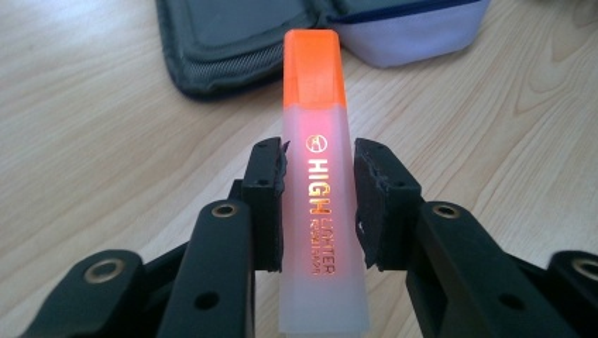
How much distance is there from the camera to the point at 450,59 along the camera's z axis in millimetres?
225

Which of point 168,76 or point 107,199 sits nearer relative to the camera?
point 107,199

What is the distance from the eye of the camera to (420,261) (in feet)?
0.241

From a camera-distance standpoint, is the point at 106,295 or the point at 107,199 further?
the point at 107,199

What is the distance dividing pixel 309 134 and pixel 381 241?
0.145ft

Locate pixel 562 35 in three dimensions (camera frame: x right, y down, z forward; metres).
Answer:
(0.214, -0.109, 0.248)

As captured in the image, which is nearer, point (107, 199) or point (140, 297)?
point (140, 297)

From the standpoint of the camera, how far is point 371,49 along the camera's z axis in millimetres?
204

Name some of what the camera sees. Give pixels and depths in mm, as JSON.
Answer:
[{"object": "orange highlighter", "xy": [323, 204], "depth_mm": 96}]

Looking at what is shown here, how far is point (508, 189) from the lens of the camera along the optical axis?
17.9 centimetres

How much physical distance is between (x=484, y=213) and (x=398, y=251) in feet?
0.393

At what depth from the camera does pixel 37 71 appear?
0.191m

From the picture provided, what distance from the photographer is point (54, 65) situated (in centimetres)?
19.4

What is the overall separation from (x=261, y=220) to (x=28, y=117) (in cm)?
18.1

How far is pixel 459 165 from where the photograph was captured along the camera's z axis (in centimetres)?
18.4

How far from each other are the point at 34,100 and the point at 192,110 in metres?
0.093

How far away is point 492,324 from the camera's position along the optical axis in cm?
4.6

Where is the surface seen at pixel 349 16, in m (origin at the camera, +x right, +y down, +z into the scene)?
(0.032, -0.097, 0.193)
